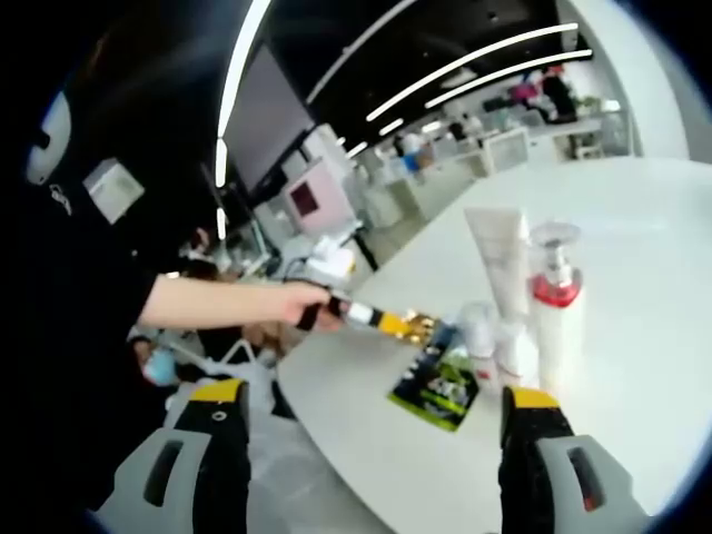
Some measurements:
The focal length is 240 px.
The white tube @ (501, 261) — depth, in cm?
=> 17cm.
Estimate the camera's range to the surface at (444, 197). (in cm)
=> 265cm.
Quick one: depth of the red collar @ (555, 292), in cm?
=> 13cm.
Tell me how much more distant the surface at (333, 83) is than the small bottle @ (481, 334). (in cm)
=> 266cm.
